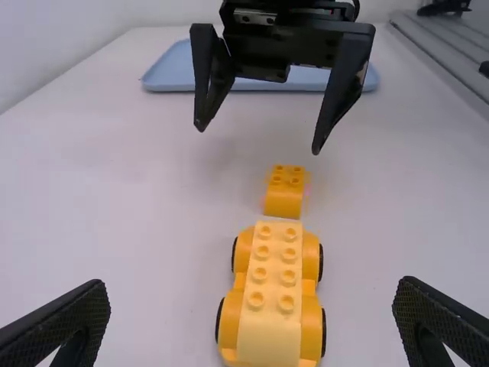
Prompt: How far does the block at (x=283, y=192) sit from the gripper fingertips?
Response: 16.5 centimetres

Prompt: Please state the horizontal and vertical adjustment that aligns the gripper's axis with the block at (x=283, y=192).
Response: right by 2.7 centimetres, down by 4.4 centimetres

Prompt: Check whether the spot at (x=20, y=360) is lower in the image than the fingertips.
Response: yes

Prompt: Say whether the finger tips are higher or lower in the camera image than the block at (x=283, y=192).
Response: lower

